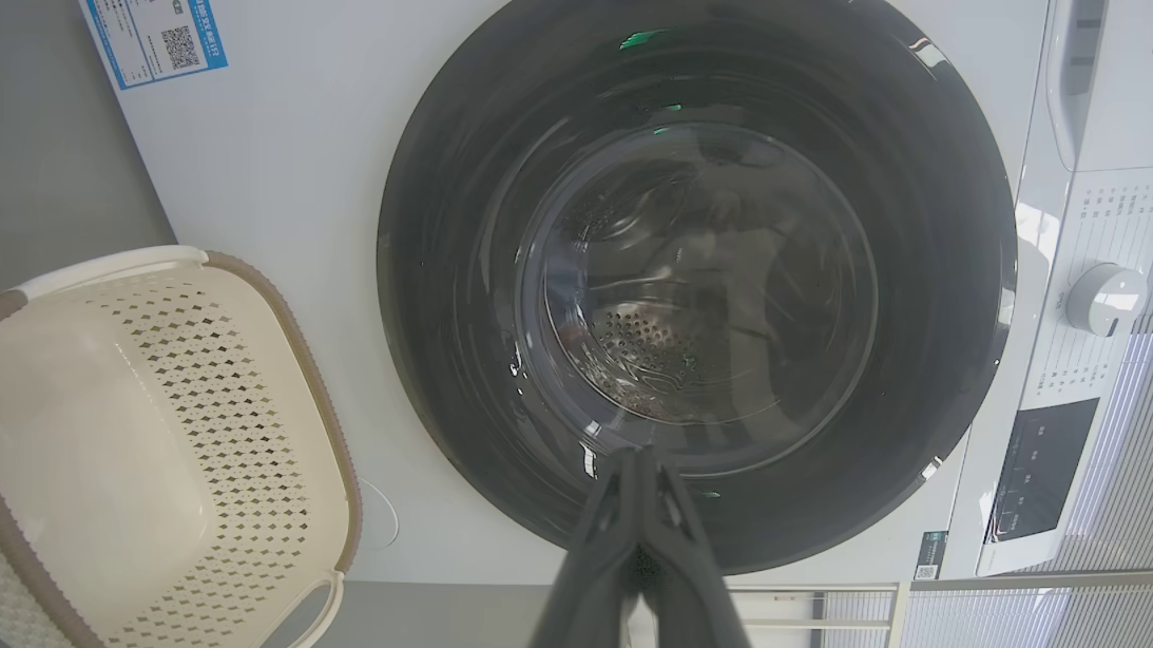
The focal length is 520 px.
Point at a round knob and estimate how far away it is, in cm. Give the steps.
Pixel: (1105, 299)
Opposite edges: (1092, 333), (1116, 264)
Size in the image = sqrt((1116 - 1092)^2 + (333 - 264)^2) = 73 px
Real size ≈ 5.3 cm
Depth = focal length * real size / size in the image = 520 * 5.3 / 73 = 37.8 cm
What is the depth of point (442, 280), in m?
0.38
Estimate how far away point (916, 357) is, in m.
0.38
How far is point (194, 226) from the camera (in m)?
0.41
